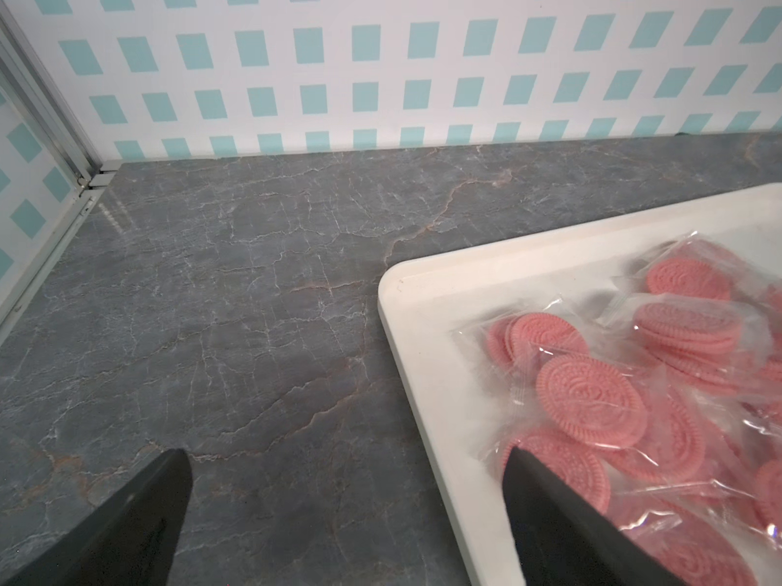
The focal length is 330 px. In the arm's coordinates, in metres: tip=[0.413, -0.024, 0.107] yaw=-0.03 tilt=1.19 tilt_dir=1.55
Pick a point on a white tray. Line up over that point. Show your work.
White tray: at (438, 291)
Spot straight below the gripper: (347, 522)
Gap right in the image ~ 0.070 m
Gap up in the image ~ 0.133 m
Image right, in the arm's axes = (cos(yaw), sin(yaw)) = (cos(-0.03), sin(-0.03)) = (1.000, -0.030)
Image up, in the arm's axes = (-sin(yaw), cos(yaw)) = (0.030, 1.000)
Move = gap right * image right + gap up * image up = 0.070 * (1.000, -0.030) + 0.133 * (0.030, 1.000) = (0.074, 0.131) m
Goal = tip + move = (0.413, -0.024) + (0.074, 0.131) = (0.487, 0.107) m
Distance to move = sqrt(0.074**2 + 0.131**2) = 0.150 m
Lined up before the move (within 0.02 m)? 0.150 >= 0.02, so no
